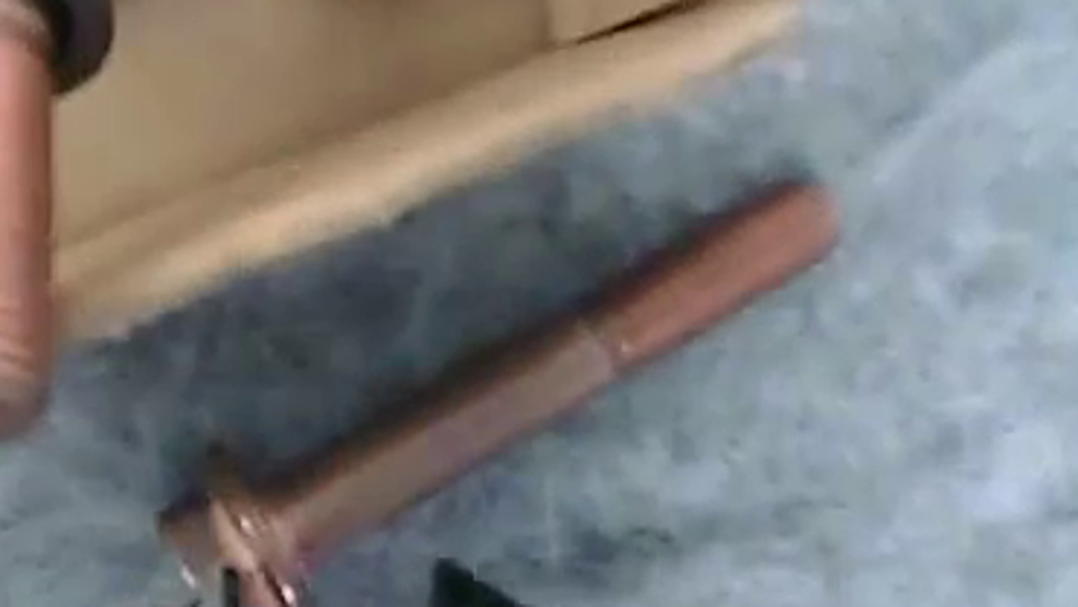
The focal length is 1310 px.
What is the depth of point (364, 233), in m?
0.13
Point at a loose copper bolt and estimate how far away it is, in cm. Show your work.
Pixel: (498, 390)
Opposite edges: (194, 577), (774, 183)
Size in pixels = √((774 − 194)² + (577 − 183)²) = 701 px
Physical size ≈ 7.0 cm
Distance = focal length × physical size ÷ size in pixels = 1310 × 7.0 ÷ 701 = 13.1 cm
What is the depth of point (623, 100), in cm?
9.2
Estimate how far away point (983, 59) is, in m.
0.14
